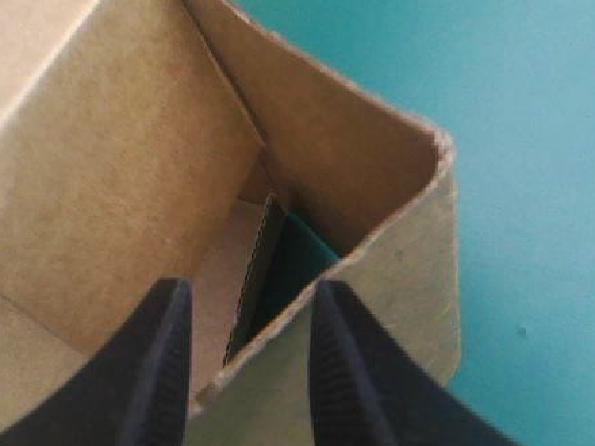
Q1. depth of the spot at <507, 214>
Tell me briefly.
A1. The spot at <507, 214> is at a depth of 12.0in.

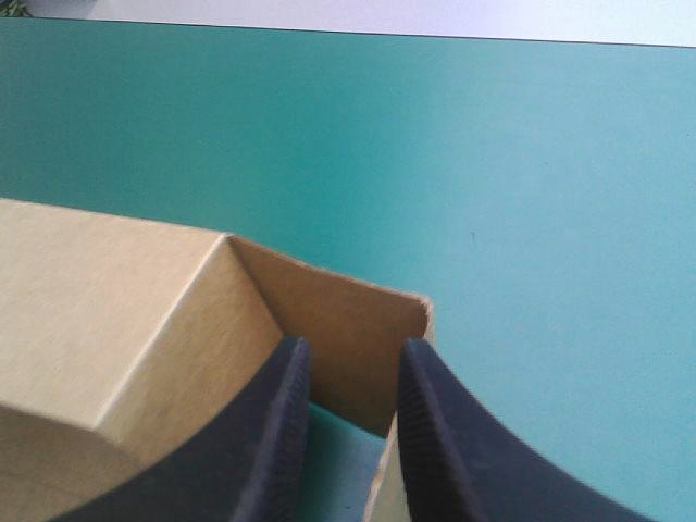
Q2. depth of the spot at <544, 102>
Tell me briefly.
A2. The spot at <544, 102> is at a depth of 18.7in.

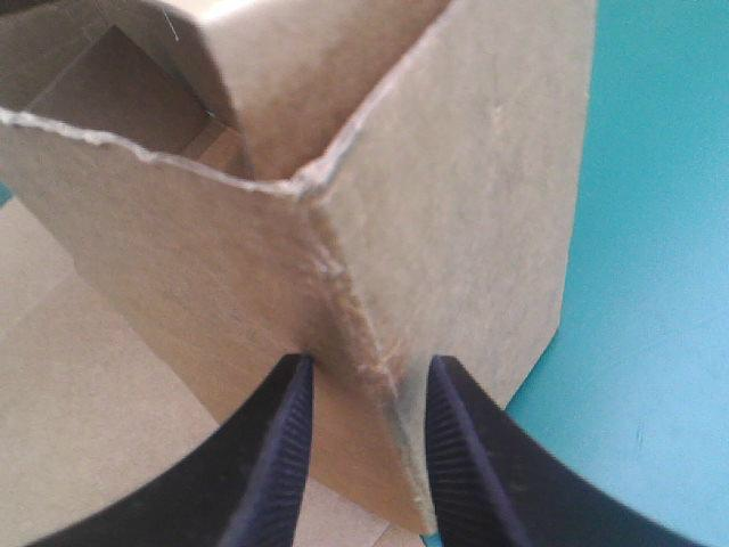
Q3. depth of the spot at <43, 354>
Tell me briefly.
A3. The spot at <43, 354> is at a depth of 13.5in.

